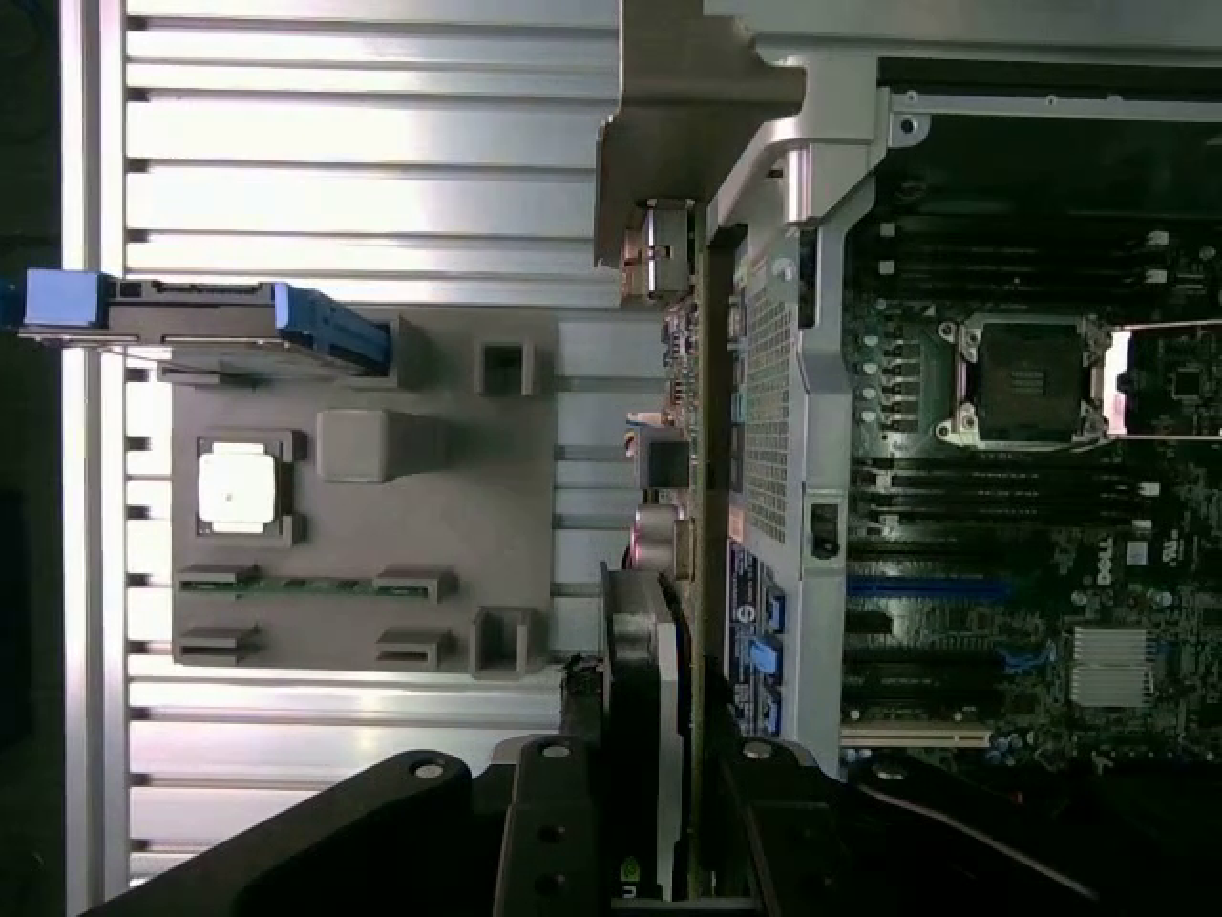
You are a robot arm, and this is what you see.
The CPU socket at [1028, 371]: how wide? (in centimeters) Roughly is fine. approx. 8 cm
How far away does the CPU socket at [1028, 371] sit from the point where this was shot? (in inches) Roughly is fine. approx. 16 in
